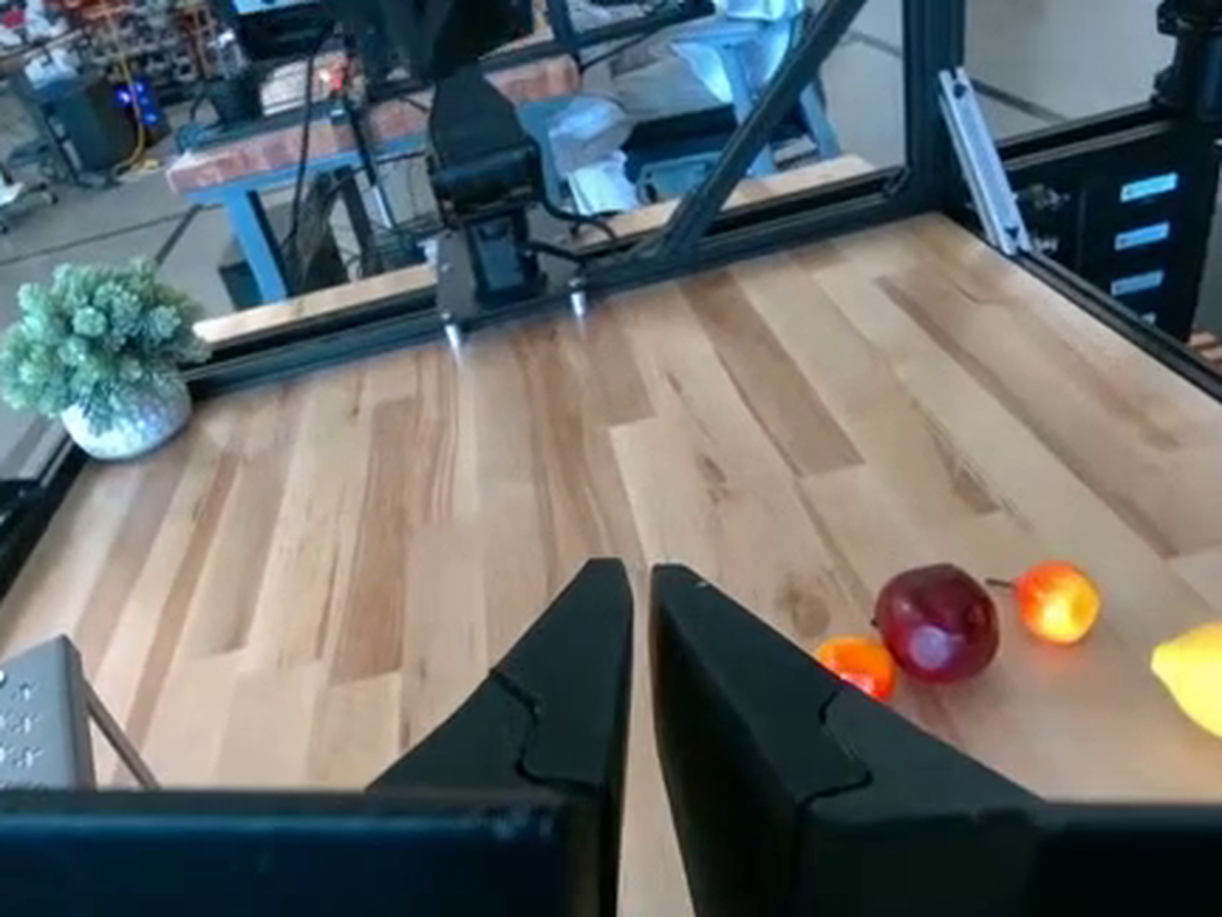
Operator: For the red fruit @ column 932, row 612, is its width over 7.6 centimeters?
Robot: nope
